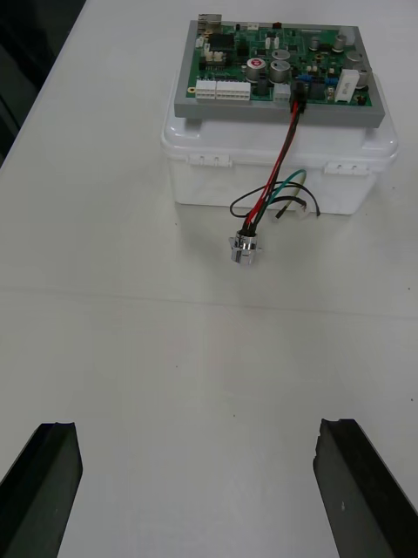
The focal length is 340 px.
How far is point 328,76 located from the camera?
330 mm

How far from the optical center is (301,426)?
31.7 cm

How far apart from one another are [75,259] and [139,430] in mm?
211

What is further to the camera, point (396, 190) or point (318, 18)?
point (318, 18)

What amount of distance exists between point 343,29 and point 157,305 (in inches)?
14.45

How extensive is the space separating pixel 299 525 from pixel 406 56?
30.57 inches

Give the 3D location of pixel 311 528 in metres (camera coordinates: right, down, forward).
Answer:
(0.087, 0.207, 0.279)

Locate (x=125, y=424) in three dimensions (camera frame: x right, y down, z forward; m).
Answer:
(-0.075, 0.137, 0.318)

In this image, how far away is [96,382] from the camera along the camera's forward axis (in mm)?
337

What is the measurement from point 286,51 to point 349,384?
1.097 feet

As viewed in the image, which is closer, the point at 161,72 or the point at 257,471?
the point at 257,471

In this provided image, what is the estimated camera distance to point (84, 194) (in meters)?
0.46

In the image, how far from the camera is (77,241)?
0.42 m

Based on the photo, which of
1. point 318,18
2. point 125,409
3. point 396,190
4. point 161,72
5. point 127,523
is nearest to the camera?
point 127,523

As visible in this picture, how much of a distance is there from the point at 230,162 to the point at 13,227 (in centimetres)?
28.5

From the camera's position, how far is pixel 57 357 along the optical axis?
13.74 inches

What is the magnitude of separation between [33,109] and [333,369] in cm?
58.7

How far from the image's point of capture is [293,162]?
357mm

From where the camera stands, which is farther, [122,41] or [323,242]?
[122,41]

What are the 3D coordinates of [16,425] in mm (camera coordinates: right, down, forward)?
(-177, 138, 317)

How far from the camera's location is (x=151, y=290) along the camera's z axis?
388 millimetres

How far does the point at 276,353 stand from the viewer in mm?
352

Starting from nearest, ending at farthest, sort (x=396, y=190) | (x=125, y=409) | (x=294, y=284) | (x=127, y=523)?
1. (x=127, y=523)
2. (x=125, y=409)
3. (x=294, y=284)
4. (x=396, y=190)
